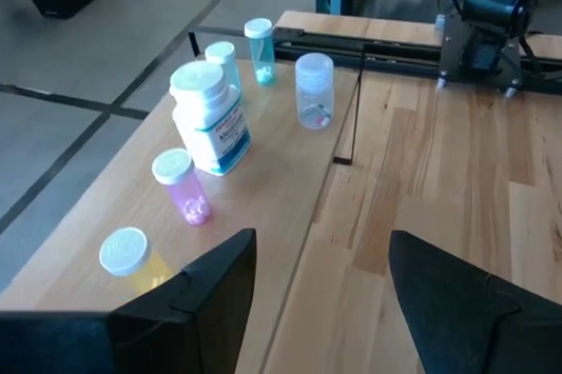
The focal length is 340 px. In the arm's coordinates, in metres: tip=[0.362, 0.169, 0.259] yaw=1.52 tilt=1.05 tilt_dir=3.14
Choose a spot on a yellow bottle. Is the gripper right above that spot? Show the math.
Yellow bottle: pixel (129, 258)
Spot straight below the gripper: below the image
Gap right in the image ~ -0.108 m
Gap up in the image ~ 0.033 m
Image right, in the arm's axes = (cos(yaw), sin(yaw)) = (cos(1.52), sin(1.52)) = (0.051, 0.999)
Image up, in the arm's axes = (-sin(yaw), cos(yaw)) = (-0.999, 0.051)
Move = gap right * image right + gap up * image up = -0.108 * (0.051, 0.999) + 0.033 * (-0.999, 0.051) = (-0.038, -0.106) m
New position = tip + move = (0.362, 0.169) + (-0.038, -0.106) = (0.324, 0.063) m
Length of the move = sqrt((-0.038)**2 + (-0.106)**2) = 0.113 m
Lined up (within 0.02 m)? 0.113 >= 0.02, so no
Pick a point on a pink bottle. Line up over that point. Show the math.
Pink bottle: pixel (173, 170)
Spot straight below the gripper: below the image
Gap right in the image ~ -0.097 m
Gap up in the image ~ 0.094 m
Image right, in the arm's axes = (cos(yaw), sin(yaw)) = (cos(1.52), sin(1.52)) = (0.051, 0.999)
Image up, in the arm's axes = (-sin(yaw), cos(yaw)) = (-0.999, 0.051)
Move = gap right * image right + gap up * image up = -0.097 * (0.051, 0.999) + 0.094 * (-0.999, 0.051) = (-0.099, -0.092) m
New position = tip + move = (0.362, 0.169) + (-0.099, -0.092) = (0.263, 0.077) m
Length of the move = sqrt((-0.099)**2 + (-0.092)**2) = 0.135 m
Lined up before moving (within 0.02 m)? 0.135 >= 0.02, so no
